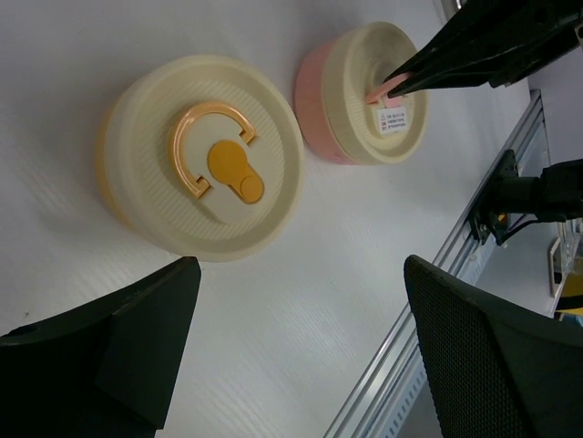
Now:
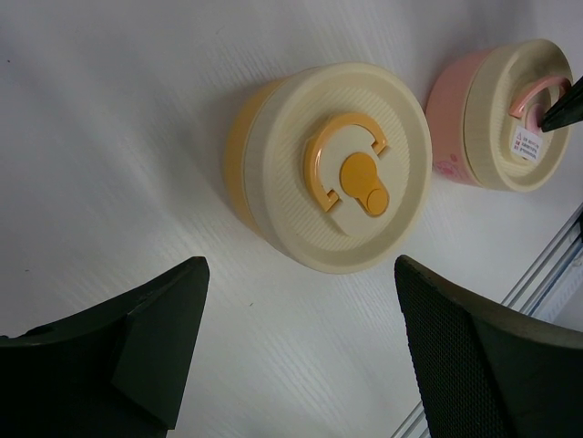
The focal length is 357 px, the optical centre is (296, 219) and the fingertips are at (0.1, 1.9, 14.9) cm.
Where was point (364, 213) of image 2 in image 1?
[239, 199]
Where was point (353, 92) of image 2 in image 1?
[209, 83]
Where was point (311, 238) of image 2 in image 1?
[186, 227]
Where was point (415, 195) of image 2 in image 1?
[292, 180]
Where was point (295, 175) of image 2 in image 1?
[160, 164]
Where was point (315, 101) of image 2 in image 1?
[169, 94]
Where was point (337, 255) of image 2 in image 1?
[218, 243]
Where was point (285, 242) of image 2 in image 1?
[155, 230]
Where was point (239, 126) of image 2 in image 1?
[105, 123]
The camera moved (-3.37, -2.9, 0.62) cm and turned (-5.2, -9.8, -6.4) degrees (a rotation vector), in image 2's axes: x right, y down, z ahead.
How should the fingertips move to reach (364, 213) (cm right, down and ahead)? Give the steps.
Match in image 1: (239, 199)
Lens distortion: small
Corrected for the turn = (239, 199) rotated by (5.2, 9.8, 6.4) degrees = (305, 164)
Disparity in x = 305 - 364 = -59 px
Pixels from centre = 305 - 296 = 9 px
Depth = (focal length * move right - pixels from centre * move ahead) / disparity = (357 * (-3.37) - 9 * 0.62) / (-59) = (-1203.09 - 5.58) / (-59) = -1208.67 / (-59) = 20.5 cm
Right of the camera = (x - centre x) * depth / focal length = (364 - 296) * 20.5 / 357 = 3.9 cm
Down from the camera = (y - centre y) * depth / focal length = (213 - 219) * 20.5 / 357 = -0.3 cm
Offset = (right, down, depth) - fingertips = (3.9, -0.3, 20.5) - (0.1, 1.9, 14.9) = (3.8, -2.2, 5.6) cm
Between the fingers? no
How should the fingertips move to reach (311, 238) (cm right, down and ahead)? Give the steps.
Match in image 1: (186, 227)
Lens distortion: small
Corrected for the turn = (186, 227) rotated by (5.2, 9.8, 6.4) degrees = (251, 186)
Disparity in x = 251 - 311 = -60 px
Pixels from centre = 251 - 296 = -45 px
Depth = (focal length * move right - pixels from centre * move ahead) / disparity = (357 * (-3.37) - (-45) * 0.62) / (-60) = (-1203.09 - (-27.9)) / (-60) = -1175.19 / (-60) = 19.6 cm
Right of the camera = (x - centre x) * depth / focal length = (311 - 296) * 19.6 / 357 = 0.8 cm
Down from the camera = (y - centre y) * depth / focal length = (238 - 219) * 19.6 / 357 = 1.0 cm
Offset = (right, down, depth) - fingertips = (0.8, 1.0, 19.6) - (0.1, 1.9, 14.9) = (0.7, -0.9, 4.7) cm
Between the fingers? no
